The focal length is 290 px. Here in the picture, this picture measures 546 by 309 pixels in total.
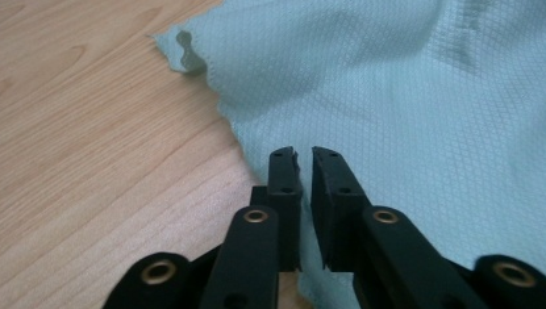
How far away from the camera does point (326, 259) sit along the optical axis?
0.078 m

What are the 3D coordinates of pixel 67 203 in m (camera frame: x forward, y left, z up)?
(0.125, 0.090, -0.021)

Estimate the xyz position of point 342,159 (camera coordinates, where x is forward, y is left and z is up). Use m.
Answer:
(0.092, -0.022, -0.002)

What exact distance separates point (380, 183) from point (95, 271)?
0.114m

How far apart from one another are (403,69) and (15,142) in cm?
19.4

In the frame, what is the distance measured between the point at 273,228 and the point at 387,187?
54 millimetres

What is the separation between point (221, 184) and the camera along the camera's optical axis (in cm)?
12.5

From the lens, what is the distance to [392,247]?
0.059 meters

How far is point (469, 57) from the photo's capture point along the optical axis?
0.443ft

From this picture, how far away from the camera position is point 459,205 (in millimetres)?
97

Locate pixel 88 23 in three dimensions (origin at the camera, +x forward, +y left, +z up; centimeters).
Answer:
(17.8, 11.5, 8.2)

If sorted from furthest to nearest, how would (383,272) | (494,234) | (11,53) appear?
(11,53) → (494,234) → (383,272)

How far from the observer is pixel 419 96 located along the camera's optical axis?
0.127 metres

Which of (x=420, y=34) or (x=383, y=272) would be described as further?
(x=420, y=34)

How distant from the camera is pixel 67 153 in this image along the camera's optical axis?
0.447 ft

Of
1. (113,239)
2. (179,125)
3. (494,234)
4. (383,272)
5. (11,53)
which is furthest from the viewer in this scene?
(11,53)

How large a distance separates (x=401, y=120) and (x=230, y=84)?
77 mm

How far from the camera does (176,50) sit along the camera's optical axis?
0.529 feet

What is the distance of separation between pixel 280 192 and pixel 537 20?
0.544 feet

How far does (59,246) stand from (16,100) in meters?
0.091

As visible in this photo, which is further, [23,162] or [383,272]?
[23,162]

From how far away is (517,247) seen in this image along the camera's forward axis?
0.293 feet

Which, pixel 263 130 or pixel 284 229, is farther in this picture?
pixel 263 130
